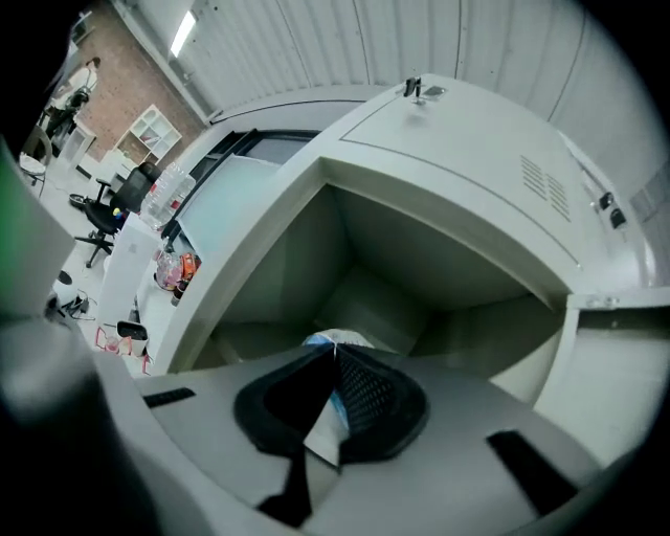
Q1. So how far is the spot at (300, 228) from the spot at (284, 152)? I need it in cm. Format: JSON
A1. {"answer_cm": 181}

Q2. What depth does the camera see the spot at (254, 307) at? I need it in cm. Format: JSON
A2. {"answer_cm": 21}

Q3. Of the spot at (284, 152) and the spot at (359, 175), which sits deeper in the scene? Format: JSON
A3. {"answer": "spot at (284, 152)"}

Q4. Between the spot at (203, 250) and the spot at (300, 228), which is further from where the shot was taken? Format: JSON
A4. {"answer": "spot at (203, 250)"}

